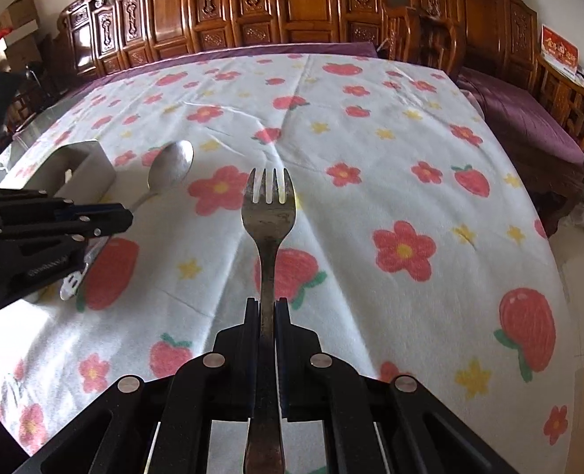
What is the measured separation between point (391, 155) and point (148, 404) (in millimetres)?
302

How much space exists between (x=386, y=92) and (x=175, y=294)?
1.387 ft

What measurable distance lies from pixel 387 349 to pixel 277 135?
0.26m

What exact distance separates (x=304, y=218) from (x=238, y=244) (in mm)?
60

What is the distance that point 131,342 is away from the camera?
0.550ft

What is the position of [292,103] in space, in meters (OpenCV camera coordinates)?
(0.004, -0.194, 0.364)

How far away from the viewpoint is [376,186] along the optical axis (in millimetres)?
251

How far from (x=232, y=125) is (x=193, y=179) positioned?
0.355 ft

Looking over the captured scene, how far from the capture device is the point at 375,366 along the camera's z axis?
15.6 centimetres

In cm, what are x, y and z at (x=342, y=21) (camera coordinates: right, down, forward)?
(24.2, -91.4, 88.8)

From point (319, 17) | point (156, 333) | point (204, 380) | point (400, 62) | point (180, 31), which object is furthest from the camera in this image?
point (180, 31)

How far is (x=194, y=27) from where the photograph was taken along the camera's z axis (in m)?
0.98

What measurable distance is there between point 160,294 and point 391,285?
6.88 inches

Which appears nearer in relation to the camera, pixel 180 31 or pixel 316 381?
pixel 316 381

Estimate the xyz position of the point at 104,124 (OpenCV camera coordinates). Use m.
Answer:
(-0.356, -0.221, 0.405)

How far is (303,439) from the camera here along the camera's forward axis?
0.13 metres

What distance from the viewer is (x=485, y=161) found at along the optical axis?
0.28 metres

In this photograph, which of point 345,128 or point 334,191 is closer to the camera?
point 334,191

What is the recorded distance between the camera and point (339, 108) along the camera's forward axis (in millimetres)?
349

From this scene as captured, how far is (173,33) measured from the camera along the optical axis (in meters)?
1.00

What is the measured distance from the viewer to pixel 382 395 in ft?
0.23

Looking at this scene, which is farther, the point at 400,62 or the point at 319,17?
the point at 319,17

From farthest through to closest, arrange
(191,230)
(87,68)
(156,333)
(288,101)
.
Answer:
(87,68) → (288,101) → (191,230) → (156,333)
